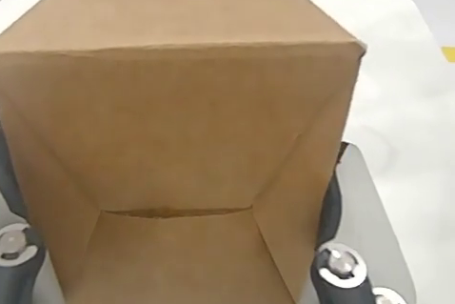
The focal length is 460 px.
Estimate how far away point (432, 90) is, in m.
0.483
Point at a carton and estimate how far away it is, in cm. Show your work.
Position in the image: (168, 99)
Edges: (11, 152), (338, 148)
Apparent size = sqrt((338 - 11)**2 + (152 - 148)**2) = 327 px
True size ~ 7.7 cm
Depth = focal length * true size / apparent size = 460 * 7.7 / 327 = 10.8 cm
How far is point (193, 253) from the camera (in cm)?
11.9
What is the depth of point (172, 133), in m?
0.104
